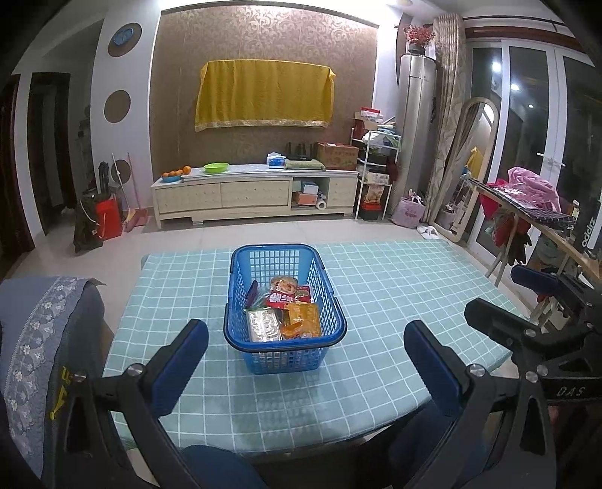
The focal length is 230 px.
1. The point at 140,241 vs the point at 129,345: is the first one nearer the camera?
no
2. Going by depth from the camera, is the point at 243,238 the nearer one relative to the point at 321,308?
no
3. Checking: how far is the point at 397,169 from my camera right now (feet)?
~5.9 ft
